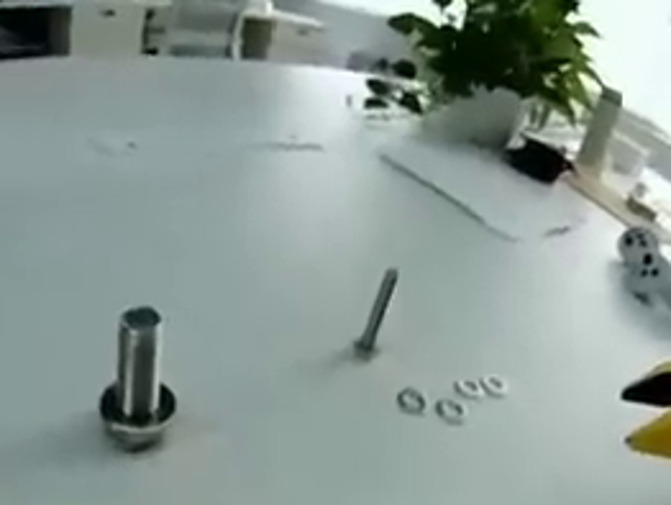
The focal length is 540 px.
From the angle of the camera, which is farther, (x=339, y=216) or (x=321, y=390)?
(x=339, y=216)

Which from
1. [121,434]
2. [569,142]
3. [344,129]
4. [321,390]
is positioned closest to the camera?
[121,434]

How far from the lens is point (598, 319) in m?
0.511

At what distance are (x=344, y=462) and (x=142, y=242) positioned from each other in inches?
9.19

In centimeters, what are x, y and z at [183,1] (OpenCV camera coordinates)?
(-80.3, -149.9, 285.6)

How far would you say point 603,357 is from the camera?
445 millimetres

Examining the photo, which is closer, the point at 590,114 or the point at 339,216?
the point at 339,216

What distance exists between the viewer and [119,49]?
8.800ft

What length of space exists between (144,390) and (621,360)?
0.423m

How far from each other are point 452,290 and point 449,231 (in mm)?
132

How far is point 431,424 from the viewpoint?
0.306m

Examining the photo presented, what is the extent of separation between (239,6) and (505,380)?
307.2 centimetres

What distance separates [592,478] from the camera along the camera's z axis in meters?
0.303

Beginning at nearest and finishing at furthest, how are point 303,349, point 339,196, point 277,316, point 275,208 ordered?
1. point 303,349
2. point 277,316
3. point 275,208
4. point 339,196

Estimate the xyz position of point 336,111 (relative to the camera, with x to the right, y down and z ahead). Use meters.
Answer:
(0.009, -0.247, 0.935)

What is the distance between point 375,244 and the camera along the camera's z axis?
493 millimetres

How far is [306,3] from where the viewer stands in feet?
13.389

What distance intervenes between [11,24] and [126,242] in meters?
4.503

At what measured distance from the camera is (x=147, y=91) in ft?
2.615

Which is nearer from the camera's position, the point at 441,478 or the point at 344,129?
the point at 441,478

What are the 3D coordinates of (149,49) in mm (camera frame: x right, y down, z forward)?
(-997, -1198, 2846)

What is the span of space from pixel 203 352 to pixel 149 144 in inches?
14.16

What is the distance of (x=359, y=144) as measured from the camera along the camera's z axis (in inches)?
30.62
